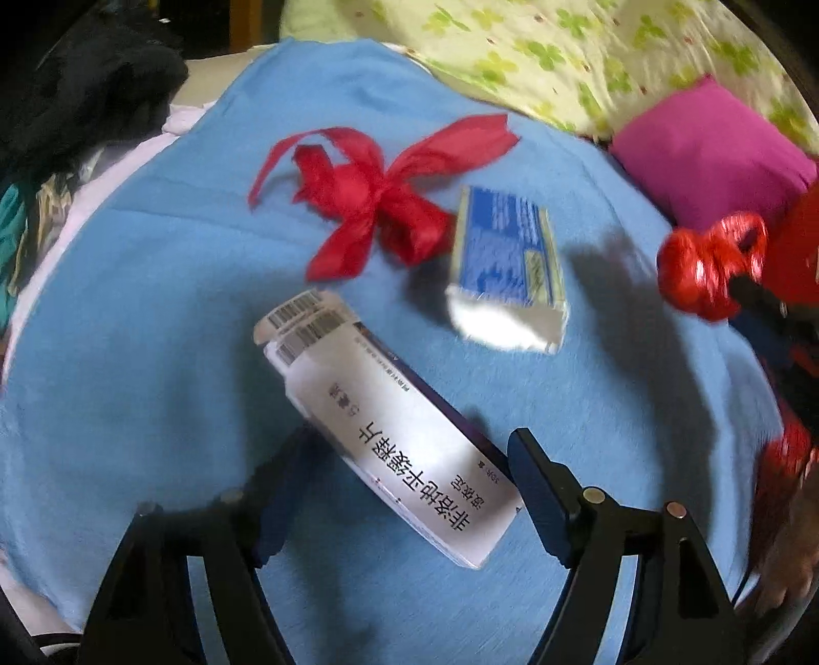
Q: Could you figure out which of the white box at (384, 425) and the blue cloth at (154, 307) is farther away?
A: The blue cloth is further away.
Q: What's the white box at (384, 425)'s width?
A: It's about 3.9 cm across.
